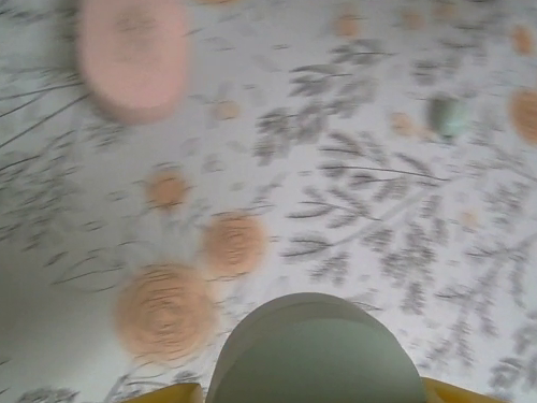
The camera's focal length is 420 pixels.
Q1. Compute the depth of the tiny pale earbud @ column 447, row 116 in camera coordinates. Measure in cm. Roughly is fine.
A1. 24 centimetres

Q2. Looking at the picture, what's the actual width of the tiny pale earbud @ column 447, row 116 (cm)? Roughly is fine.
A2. 2 centimetres

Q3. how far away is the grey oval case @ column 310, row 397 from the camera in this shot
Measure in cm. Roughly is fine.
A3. 7 centimetres

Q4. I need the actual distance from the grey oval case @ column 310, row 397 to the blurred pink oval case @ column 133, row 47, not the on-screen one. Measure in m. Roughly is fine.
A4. 0.15 metres

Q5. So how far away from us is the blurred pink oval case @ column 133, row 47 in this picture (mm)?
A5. 161 millimetres

